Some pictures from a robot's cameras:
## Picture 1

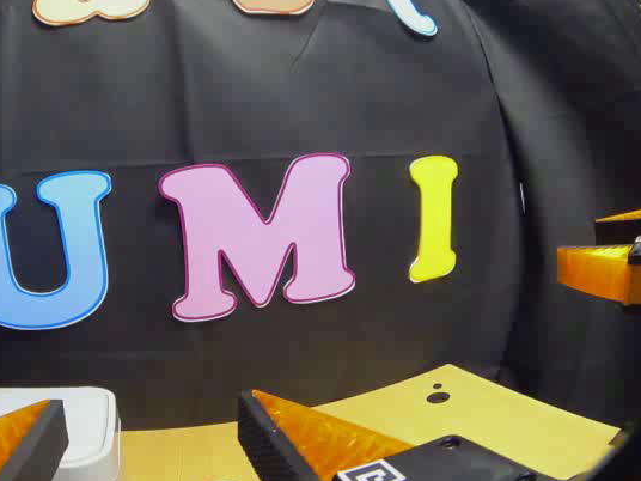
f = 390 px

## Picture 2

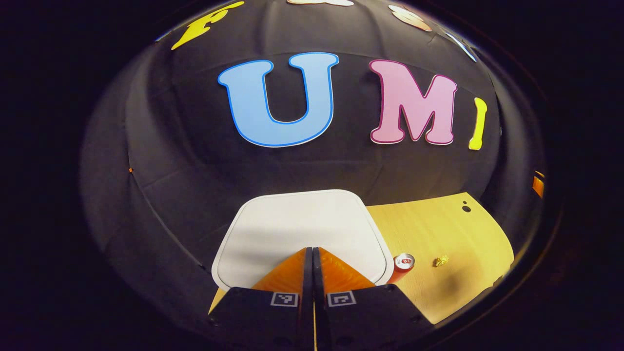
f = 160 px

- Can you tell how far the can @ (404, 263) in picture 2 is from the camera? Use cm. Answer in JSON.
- {"estimate_cm": 27.4}
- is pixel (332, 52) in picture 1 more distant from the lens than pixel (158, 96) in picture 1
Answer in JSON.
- {"estimate": true}
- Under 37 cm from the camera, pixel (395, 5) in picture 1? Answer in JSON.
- {"estimate": false}
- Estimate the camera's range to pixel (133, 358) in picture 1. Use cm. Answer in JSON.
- {"estimate_cm": 61.4}
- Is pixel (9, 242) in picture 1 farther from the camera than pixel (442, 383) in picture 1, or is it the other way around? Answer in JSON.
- {"estimate": "pixel (442, 383) in picture 1"}
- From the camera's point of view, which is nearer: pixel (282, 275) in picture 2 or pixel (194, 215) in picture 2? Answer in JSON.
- {"estimate": "pixel (282, 275) in picture 2"}
